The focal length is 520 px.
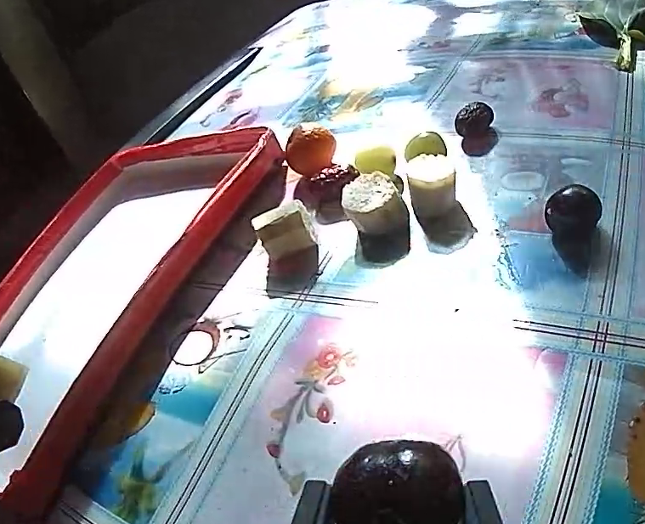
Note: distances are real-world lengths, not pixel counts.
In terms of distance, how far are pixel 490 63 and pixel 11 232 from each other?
5.828 ft

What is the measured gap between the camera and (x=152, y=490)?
211mm

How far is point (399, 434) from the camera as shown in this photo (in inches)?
7.41

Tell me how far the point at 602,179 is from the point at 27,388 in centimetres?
37.6

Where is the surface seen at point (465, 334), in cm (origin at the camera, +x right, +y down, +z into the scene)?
(6.0, 3.0, 21.2)

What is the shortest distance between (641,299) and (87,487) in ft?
0.903

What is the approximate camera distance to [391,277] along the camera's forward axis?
255mm

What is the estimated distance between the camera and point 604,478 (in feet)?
0.475

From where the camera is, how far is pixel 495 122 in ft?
1.085

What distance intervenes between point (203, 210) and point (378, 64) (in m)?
0.267

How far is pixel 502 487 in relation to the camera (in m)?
0.157

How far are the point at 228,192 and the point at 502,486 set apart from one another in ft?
0.782

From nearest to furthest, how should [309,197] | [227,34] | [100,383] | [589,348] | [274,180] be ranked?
[589,348] → [100,383] → [309,197] → [274,180] → [227,34]

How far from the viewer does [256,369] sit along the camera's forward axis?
0.241 meters

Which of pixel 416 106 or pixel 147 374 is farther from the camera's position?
pixel 416 106

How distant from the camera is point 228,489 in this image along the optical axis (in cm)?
19.8

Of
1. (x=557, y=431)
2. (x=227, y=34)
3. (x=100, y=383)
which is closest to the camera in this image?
(x=557, y=431)

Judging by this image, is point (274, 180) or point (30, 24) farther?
point (30, 24)

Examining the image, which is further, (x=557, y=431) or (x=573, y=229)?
(x=573, y=229)

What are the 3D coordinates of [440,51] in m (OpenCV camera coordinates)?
(0.104, -0.205, 0.463)

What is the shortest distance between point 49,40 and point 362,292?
6.826ft

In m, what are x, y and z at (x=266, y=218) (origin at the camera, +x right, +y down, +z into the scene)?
(-0.031, -0.024, 0.290)

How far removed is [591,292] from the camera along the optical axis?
0.205 m
